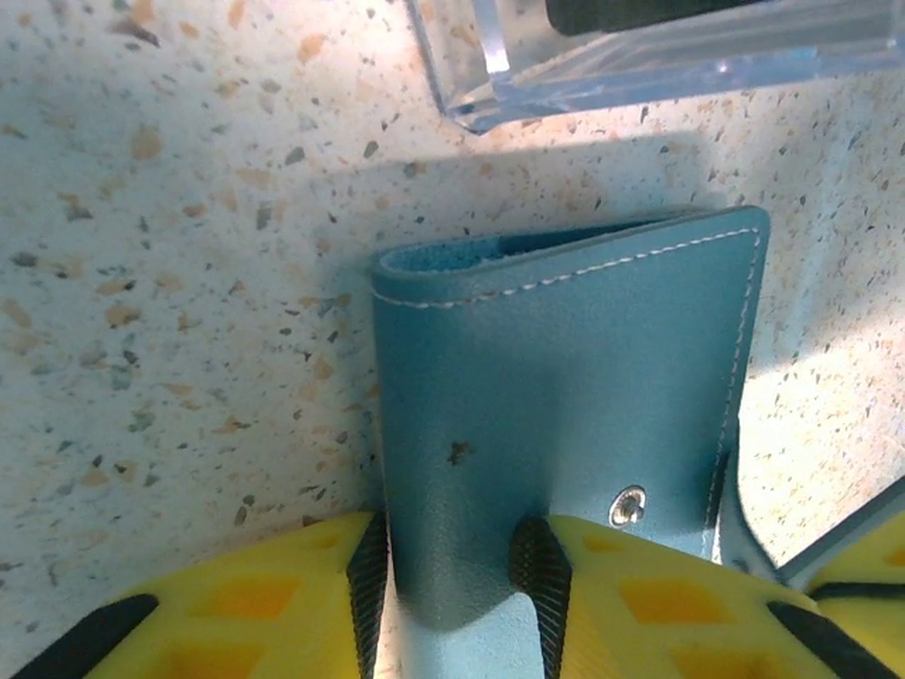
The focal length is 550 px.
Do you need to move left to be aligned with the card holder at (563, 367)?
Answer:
No.
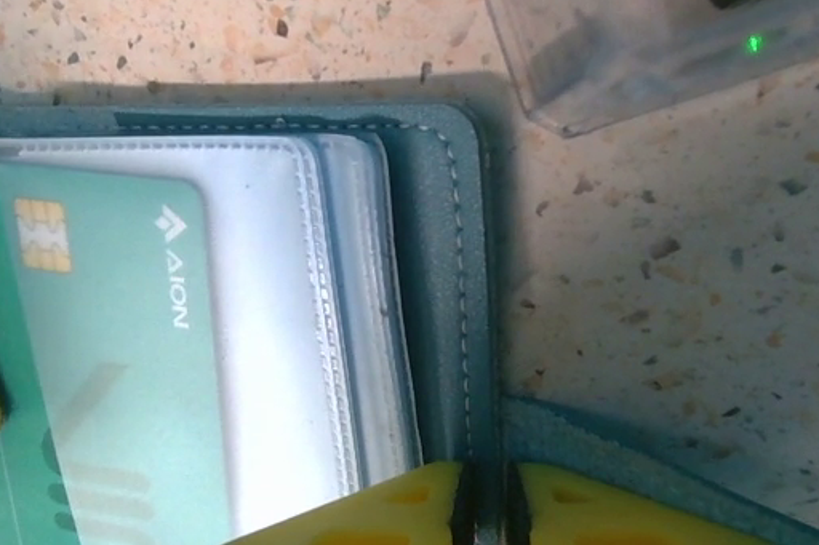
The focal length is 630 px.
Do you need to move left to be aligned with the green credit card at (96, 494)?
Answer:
Yes.
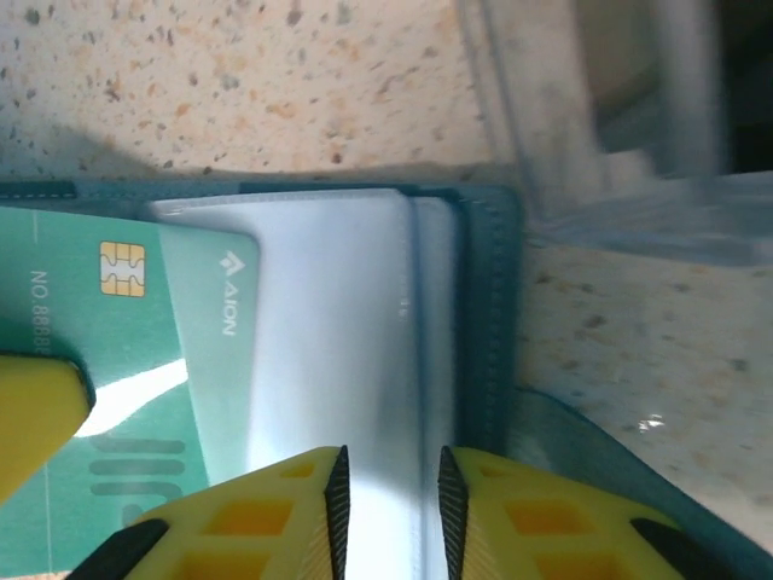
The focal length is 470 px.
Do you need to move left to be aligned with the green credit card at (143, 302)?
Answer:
Yes.
